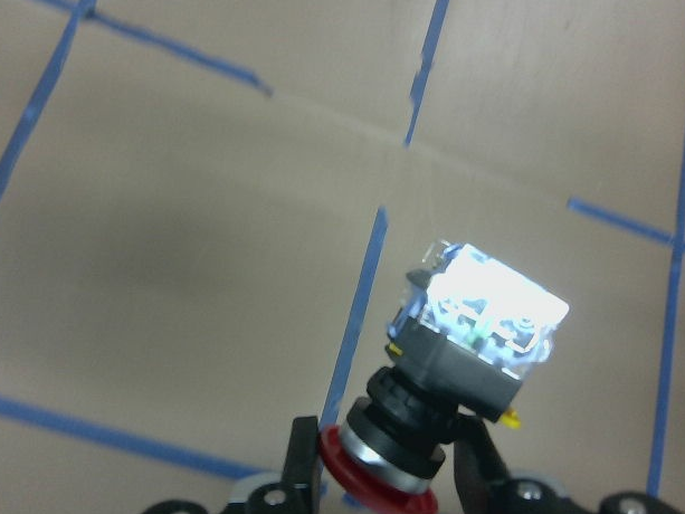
**Distance of the spot at pixel (122, 315) from the lens? Answer in mm. Just the number.**
317

**So how far away from us is the spot at pixel (267, 285) in this picture? Answer in mm. Just the number.**
339

**Identify whichever of the spot at pixel (83, 378) and the spot at pixel (519, 248) lies farther from the camera.**
spot at pixel (519, 248)

**Looking at this photo, what's the depth of the spot at pixel (160, 298)? Answer in mm. Just the number.**
324

